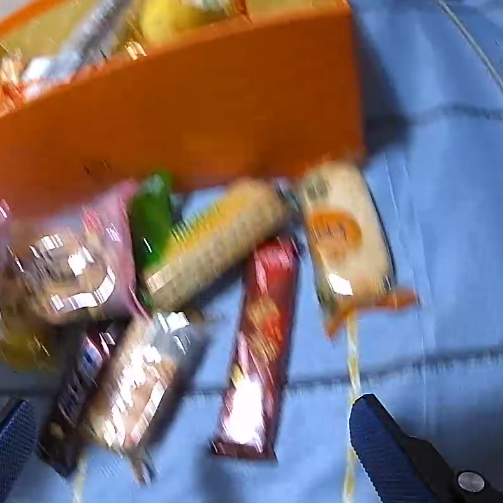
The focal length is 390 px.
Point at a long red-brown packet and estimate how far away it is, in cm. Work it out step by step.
Location: (259, 345)
Edges: (241, 459), (275, 236)
Apparent size = √((275 − 241)² + (459 − 236)²) = 226 px
Real size ≈ 11.8 cm
Depth = focal length × real size ÷ apparent size = 390 × 11.8 ÷ 226 = 20.4 cm
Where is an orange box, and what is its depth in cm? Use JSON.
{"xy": [167, 122], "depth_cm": 19.9}
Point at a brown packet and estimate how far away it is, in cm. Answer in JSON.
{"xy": [141, 384], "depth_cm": 20.0}
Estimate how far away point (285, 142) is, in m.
0.206
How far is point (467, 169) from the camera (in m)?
0.192
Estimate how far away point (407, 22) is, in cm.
25.8
